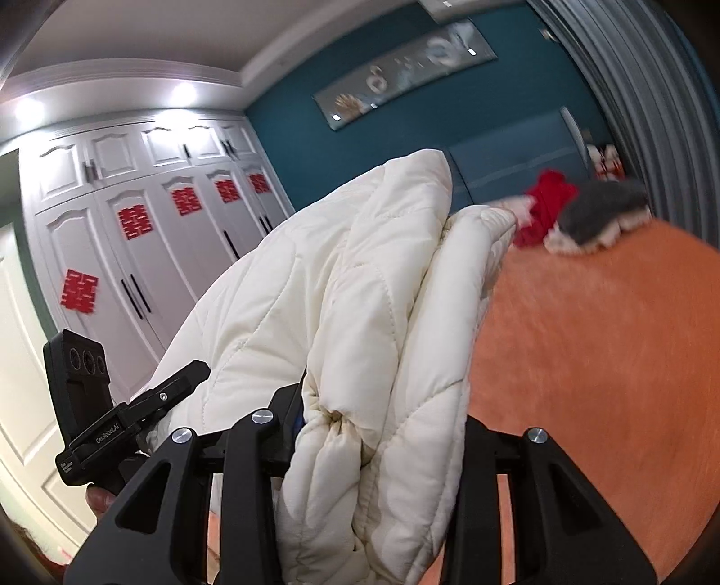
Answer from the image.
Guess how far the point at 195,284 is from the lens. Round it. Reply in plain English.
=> The estimated depth of the point at 195,284 from the camera is 1.4 m.
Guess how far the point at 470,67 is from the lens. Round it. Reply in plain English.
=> The estimated depth of the point at 470,67 from the camera is 1.4 m.
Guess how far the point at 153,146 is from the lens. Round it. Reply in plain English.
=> The estimated depth of the point at 153,146 from the camera is 1.2 m.
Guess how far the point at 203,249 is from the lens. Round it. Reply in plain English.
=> The estimated depth of the point at 203,249 from the camera is 1.5 m.
